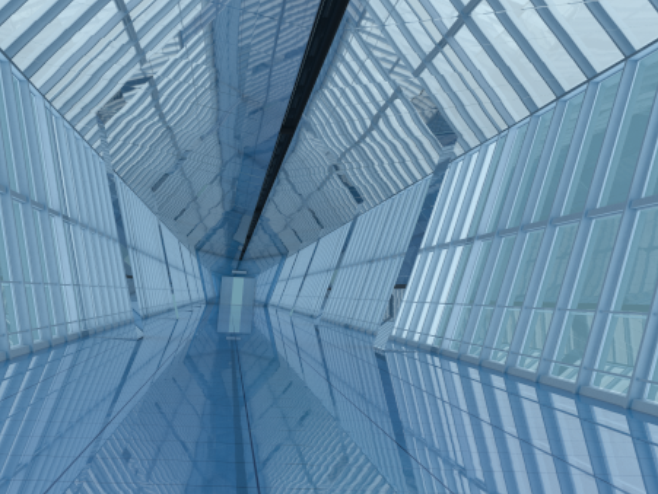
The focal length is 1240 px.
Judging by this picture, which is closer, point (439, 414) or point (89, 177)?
point (439, 414)

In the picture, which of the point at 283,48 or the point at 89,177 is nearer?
the point at 283,48

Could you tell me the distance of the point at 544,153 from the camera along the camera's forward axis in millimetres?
21686

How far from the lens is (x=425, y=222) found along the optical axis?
87.2 ft

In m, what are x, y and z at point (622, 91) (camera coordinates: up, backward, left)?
(2.17, -17.72, -4.22)

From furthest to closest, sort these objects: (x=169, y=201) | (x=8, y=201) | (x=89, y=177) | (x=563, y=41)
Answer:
(x=169, y=201)
(x=89, y=177)
(x=8, y=201)
(x=563, y=41)

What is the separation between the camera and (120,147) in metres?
32.1

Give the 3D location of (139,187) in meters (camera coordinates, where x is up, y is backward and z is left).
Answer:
(2.16, -44.59, 6.58)

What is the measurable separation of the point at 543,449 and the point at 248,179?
23.0 m

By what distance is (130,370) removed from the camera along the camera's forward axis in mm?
15833

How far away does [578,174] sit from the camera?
110ft

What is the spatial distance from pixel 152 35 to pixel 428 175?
2193cm

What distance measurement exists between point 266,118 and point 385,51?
600cm

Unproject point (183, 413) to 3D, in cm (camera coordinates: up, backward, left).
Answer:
(-125, -1079, 116)

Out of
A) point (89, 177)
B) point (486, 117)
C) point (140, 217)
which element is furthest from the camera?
point (140, 217)

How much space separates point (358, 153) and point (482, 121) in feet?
12.5

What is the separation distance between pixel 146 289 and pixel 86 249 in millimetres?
19120

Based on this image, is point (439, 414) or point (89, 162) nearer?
point (439, 414)

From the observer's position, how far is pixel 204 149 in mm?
27211

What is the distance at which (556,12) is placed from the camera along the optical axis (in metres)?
13.3

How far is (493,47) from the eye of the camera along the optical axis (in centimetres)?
1512

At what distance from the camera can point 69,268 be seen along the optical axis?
24985mm

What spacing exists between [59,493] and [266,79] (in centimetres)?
1047
